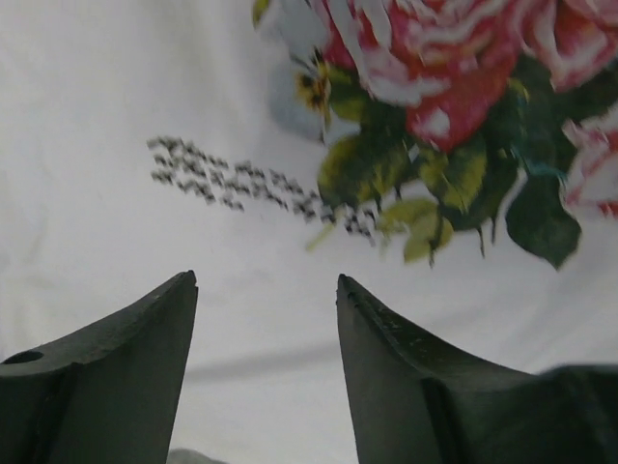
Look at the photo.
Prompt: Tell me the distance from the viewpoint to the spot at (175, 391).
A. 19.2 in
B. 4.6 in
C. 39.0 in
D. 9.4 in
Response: B

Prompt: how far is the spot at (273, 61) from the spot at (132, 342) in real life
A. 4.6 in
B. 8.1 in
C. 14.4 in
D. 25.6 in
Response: A

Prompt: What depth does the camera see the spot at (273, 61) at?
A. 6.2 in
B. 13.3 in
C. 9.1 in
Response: A

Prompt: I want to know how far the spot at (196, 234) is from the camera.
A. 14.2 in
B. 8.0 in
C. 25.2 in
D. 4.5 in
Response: B

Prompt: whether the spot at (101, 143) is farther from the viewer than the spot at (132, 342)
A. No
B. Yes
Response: B

